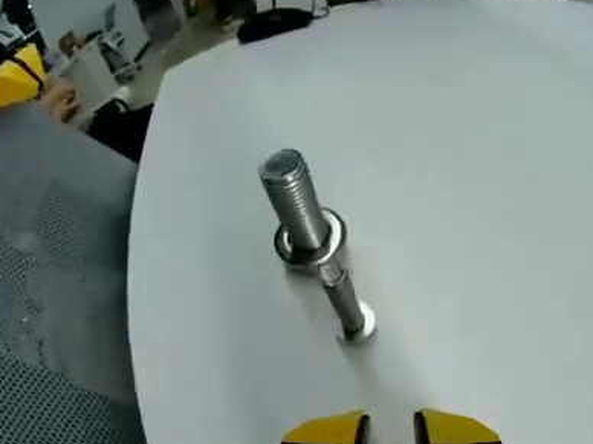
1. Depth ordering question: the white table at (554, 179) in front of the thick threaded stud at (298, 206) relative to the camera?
Nope
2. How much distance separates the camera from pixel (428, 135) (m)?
0.213 m
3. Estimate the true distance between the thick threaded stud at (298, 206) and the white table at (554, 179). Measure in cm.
16.9 cm
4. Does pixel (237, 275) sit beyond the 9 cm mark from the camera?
Yep
